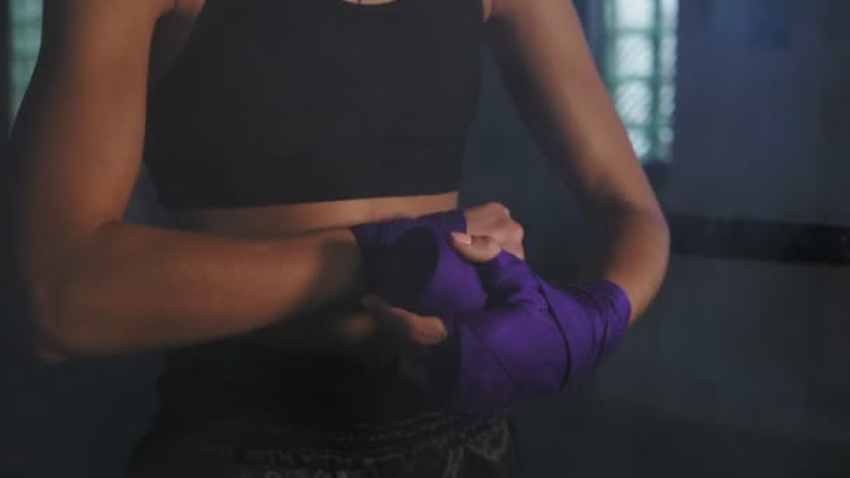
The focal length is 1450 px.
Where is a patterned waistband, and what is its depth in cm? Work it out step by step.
Location: (319, 439)
Edges: (140, 447), (506, 431)
Apparent size = √((506 - 140)² + (447 - 431)²) = 366 px
Actual size ≈ 31.0 cm
Distance = focal length · actual size / apparent size = 1450 · 31.0 / 366 = 122.8 cm
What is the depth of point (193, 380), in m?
1.223
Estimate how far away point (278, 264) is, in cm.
111.7
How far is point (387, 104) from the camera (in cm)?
126.1
